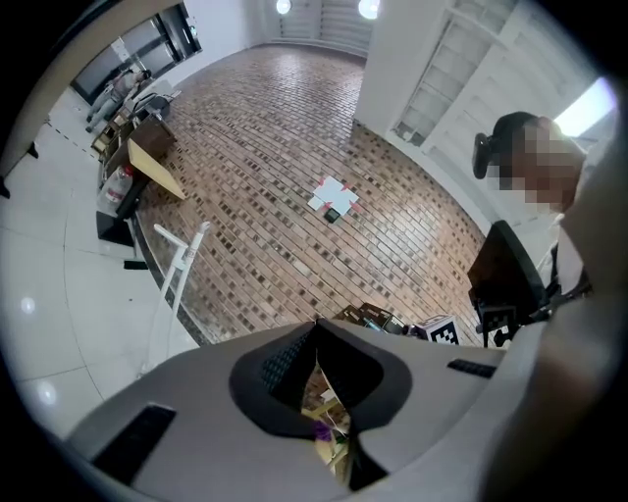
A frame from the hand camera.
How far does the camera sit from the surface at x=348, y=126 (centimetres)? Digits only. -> 123.2
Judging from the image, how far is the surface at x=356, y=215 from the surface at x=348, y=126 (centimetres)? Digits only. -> 100.3
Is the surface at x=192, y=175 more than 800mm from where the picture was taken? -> Yep.
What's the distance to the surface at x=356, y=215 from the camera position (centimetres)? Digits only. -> 104.6
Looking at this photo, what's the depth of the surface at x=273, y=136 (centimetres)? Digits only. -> 118.6
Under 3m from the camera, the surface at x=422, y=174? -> Yep.
